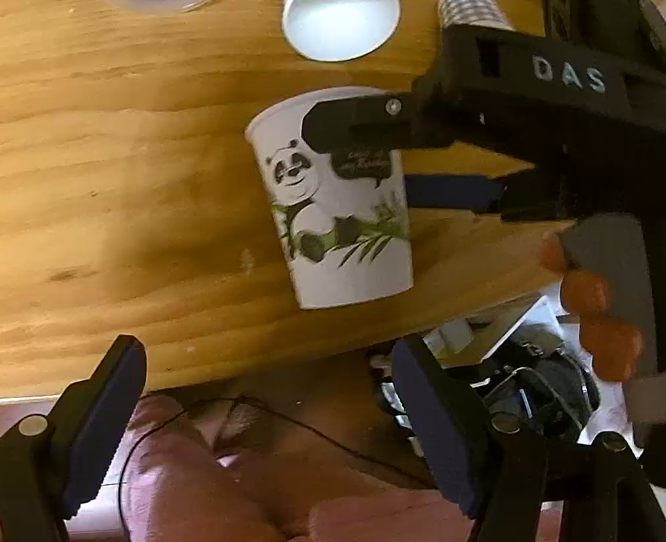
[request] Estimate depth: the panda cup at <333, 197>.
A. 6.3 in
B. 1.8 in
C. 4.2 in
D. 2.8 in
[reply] A
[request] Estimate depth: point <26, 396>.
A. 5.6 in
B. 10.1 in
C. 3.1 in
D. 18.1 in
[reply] A
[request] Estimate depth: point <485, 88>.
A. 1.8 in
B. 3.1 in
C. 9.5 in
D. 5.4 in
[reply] B
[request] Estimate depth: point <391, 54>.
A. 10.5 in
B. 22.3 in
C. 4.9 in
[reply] A
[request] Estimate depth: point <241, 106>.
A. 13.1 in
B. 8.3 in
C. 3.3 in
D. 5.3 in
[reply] B
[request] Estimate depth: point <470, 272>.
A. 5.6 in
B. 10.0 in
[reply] B
